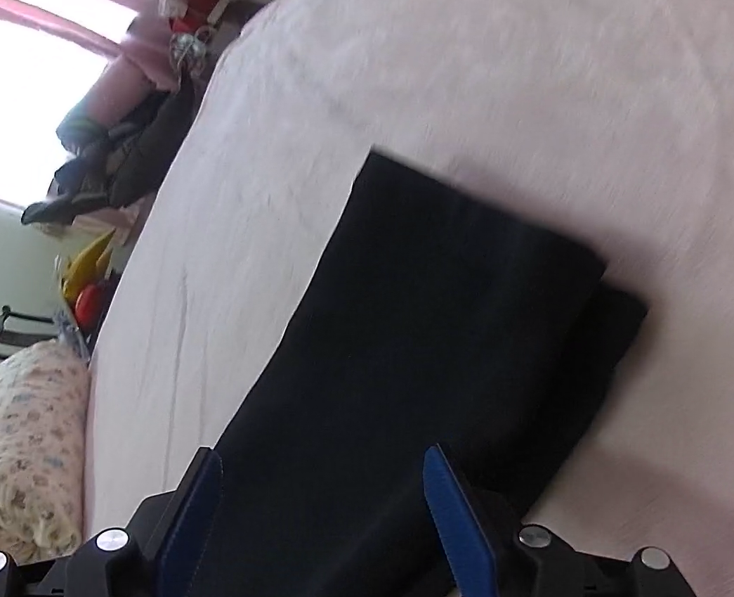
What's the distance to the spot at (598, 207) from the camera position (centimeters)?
12.8

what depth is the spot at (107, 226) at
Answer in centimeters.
197.5

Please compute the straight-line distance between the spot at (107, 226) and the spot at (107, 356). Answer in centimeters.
143.2

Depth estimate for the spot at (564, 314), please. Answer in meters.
0.117

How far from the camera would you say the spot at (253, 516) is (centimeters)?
20.5

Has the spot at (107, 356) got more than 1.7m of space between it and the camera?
No.

